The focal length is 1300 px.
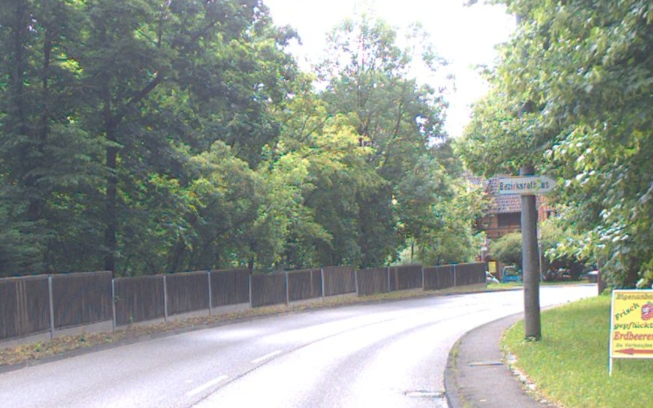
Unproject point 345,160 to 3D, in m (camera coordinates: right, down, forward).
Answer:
(0.70, -1.60, 50.59)

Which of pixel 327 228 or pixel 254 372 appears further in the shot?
pixel 327 228

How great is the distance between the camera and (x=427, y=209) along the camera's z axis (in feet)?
199

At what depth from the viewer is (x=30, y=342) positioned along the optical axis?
2210 centimetres

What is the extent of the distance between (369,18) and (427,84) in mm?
3625

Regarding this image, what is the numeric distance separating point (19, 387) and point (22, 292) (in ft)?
16.3

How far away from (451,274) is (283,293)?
2011 centimetres

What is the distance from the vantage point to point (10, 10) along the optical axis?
2713 cm

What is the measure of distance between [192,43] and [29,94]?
487cm

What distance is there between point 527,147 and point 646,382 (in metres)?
7.79

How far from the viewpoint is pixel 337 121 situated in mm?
49973

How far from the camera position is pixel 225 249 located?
42.0 meters

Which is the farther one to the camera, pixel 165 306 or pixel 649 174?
pixel 165 306

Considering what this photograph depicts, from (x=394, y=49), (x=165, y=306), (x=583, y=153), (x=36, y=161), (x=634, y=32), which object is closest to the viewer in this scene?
(x=634, y=32)

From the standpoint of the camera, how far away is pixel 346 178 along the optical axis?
1955 inches

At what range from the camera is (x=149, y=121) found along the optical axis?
31.9 meters

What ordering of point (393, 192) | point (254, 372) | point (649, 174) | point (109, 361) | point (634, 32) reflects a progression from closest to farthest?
point (634, 32), point (649, 174), point (254, 372), point (109, 361), point (393, 192)

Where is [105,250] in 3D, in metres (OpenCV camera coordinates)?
(-4.95, 0.99, 28.89)

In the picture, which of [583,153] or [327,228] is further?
[327,228]

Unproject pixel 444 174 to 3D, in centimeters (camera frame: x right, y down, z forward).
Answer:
(517, -123, 5807)

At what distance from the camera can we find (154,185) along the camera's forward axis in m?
31.2

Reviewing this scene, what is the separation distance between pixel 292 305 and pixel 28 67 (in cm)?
1740

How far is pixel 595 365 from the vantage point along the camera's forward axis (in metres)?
18.0
